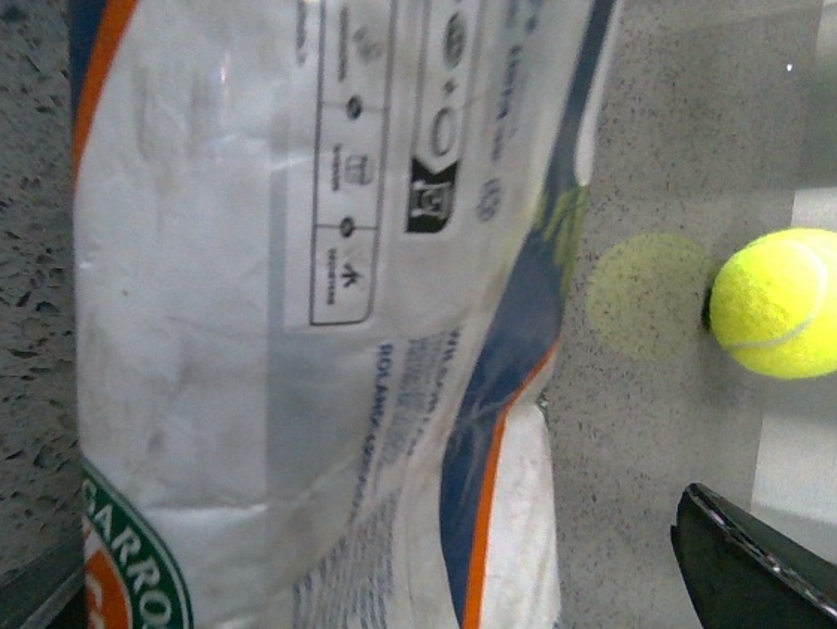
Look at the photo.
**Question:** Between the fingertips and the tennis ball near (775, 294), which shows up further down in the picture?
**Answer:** the fingertips

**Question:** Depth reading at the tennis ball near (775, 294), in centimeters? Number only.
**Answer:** 24.8

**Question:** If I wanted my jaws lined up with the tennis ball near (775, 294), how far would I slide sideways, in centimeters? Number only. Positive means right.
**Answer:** 16.5

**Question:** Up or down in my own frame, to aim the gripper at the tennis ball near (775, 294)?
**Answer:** down

